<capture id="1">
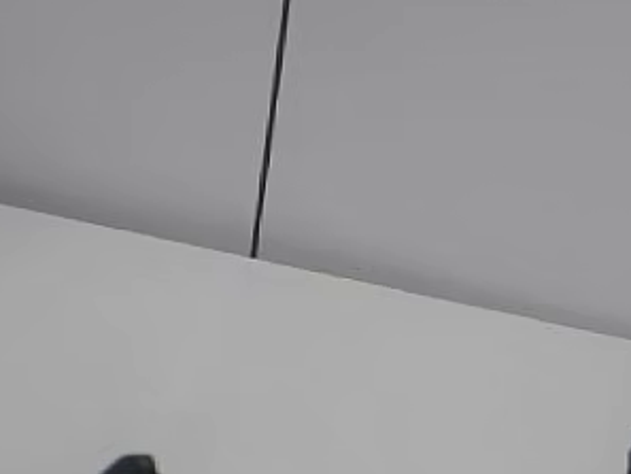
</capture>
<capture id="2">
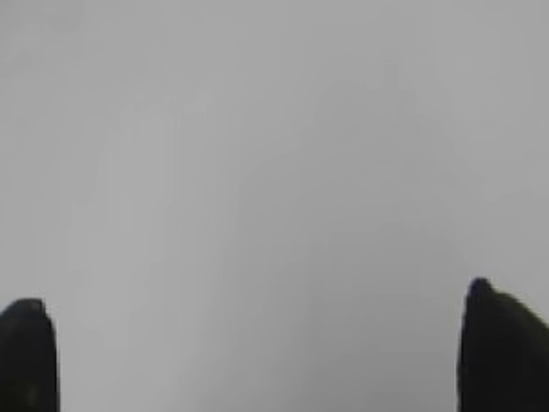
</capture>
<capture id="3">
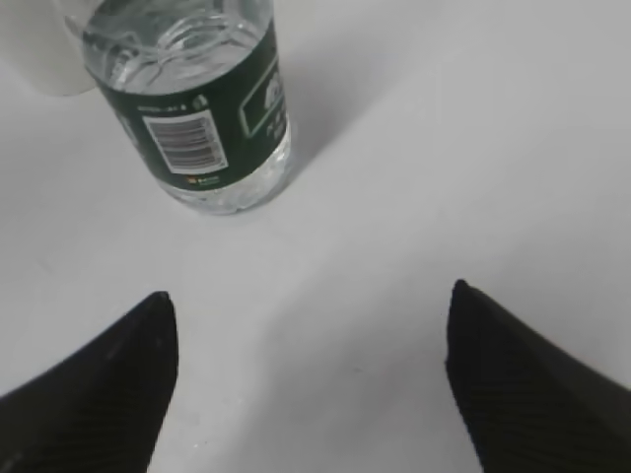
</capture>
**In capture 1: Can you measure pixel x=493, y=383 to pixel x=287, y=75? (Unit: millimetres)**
225

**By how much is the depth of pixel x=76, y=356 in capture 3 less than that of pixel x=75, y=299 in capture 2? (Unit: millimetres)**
271

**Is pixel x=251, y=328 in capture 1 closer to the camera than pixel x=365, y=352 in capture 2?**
No

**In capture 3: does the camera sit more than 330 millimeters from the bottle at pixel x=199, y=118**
No

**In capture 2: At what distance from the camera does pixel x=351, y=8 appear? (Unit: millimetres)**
451

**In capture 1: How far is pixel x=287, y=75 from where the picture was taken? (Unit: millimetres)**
645

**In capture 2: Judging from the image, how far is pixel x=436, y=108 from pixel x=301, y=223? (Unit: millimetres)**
91

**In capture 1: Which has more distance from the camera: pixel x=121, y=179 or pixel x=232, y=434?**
pixel x=121, y=179

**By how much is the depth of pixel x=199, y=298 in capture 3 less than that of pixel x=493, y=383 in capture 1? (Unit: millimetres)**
383

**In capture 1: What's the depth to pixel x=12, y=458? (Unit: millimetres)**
477

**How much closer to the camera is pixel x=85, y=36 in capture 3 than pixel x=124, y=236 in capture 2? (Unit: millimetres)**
231

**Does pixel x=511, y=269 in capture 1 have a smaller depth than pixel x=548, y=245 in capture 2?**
No

